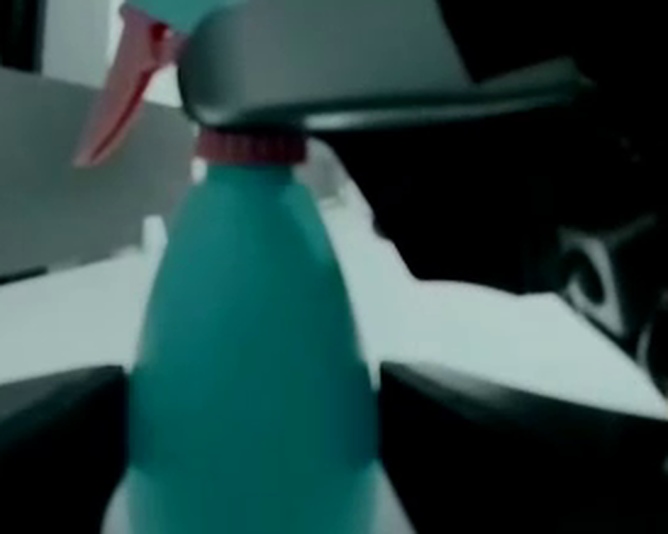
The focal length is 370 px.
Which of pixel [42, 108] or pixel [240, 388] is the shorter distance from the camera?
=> pixel [240, 388]
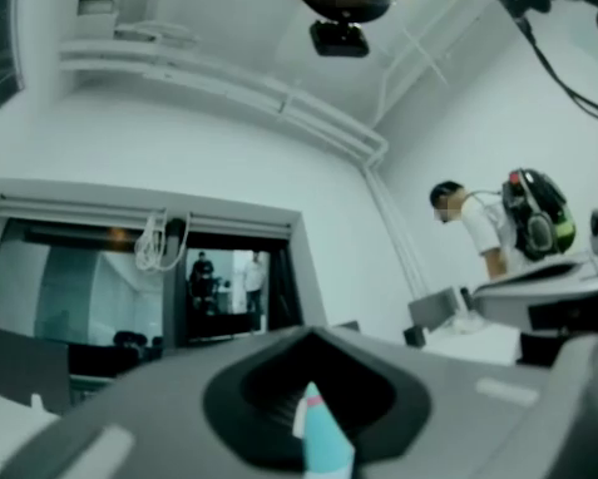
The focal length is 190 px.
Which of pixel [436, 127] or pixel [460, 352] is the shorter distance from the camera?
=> pixel [460, 352]
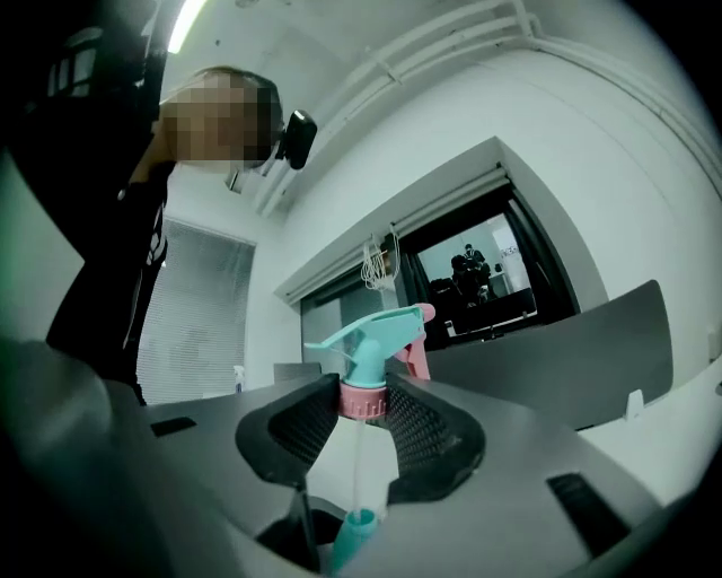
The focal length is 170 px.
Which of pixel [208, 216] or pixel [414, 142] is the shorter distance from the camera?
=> pixel [414, 142]
